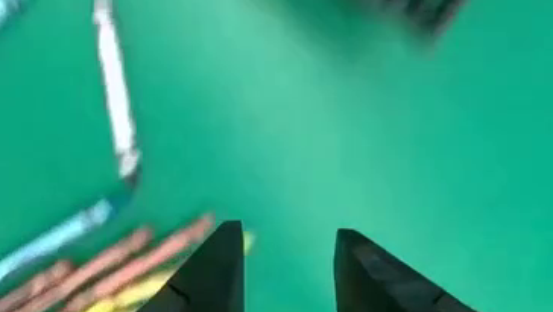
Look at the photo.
**Question:** Please give distance of point (310, 72) from the grey-white crayon at (114, 79). [inches] Round it.
**Answer:** 4 in.

**Question:** What's the depth to the grey-white crayon at (114, 79)? [inches] Round it.
**Answer:** 10 in.

**Question:** Estimate how far from the lens point (360, 189) is. [inches] Round it.
**Answer:** 11 in.

**Question:** please estimate depth for point (189, 23)
[inches] Round it.
**Answer:** 10 in.

**Question:** Depth reading at point (184, 44)? [inches] Round it.
**Answer:** 10 in.

**Question:** What is the depth value of point (272, 277)? [inches] Round it.
**Answer:** 11 in.

**Question:** What distance separates point (413, 133) from the camera? [inches] Round it.
**Answer:** 12 in.

**Question:** what is distance of point (310, 72) to the camera
[inches] Round it.
**Answer:** 11 in.

